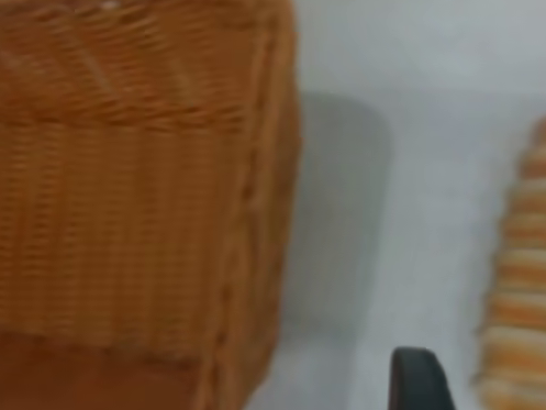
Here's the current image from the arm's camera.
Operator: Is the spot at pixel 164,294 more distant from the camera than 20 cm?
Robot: Yes.
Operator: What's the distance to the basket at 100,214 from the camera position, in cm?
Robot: 39.4
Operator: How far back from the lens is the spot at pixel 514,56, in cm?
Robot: 34.9
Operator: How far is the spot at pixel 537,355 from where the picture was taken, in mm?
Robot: 259
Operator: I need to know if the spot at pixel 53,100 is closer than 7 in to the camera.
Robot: No.
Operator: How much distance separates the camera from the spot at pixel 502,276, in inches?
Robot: 11.2
